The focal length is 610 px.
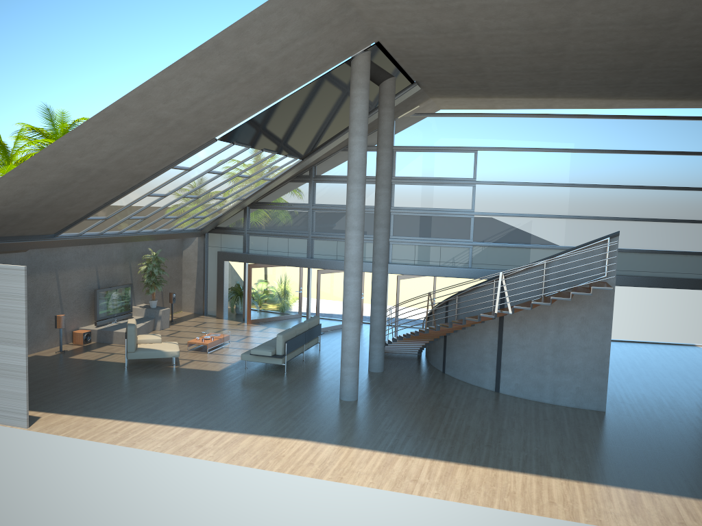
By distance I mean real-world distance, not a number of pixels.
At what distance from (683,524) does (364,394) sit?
6430 mm

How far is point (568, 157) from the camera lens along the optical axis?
56.2ft

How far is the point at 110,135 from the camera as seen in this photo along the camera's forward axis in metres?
10.3

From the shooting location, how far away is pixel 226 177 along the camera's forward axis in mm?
15741

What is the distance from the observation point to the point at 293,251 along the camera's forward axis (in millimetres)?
19410

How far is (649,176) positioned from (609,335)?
6.97m

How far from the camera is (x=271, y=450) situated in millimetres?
9735

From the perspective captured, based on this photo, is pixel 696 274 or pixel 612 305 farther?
pixel 696 274

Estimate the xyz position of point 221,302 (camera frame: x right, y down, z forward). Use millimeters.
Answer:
(-4348, 1326, 20454)

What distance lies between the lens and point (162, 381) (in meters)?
13.2

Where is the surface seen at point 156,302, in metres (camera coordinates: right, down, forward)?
(-5.98, 1.21, 18.72)

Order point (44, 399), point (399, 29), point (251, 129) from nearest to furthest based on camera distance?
point (399, 29) → point (44, 399) → point (251, 129)

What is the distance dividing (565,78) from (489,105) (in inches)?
161

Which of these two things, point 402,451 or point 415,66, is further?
point 415,66

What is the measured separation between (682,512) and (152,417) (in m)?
8.55

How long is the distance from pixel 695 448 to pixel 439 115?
10.9m

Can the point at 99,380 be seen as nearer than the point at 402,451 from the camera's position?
No

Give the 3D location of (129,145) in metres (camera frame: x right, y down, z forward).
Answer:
(-4.02, -2.14, 11.07)

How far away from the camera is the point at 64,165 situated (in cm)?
1061

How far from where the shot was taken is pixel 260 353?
14.1 metres

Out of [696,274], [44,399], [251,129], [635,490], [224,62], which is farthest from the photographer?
[696,274]

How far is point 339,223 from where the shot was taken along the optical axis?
18.8 m

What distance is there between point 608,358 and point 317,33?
832cm
